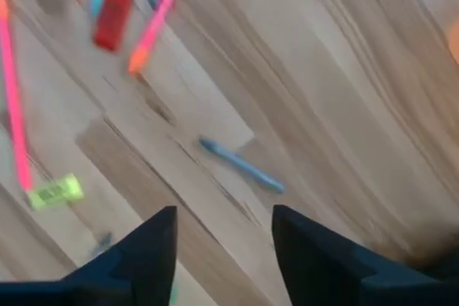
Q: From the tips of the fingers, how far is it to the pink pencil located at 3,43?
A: 27.1cm
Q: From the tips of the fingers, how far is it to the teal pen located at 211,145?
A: 16.6cm
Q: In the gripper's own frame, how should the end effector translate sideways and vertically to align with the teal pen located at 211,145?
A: left: 0.1cm; down: 2.3cm
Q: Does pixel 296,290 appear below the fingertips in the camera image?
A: yes
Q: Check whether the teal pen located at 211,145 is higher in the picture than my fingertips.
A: yes
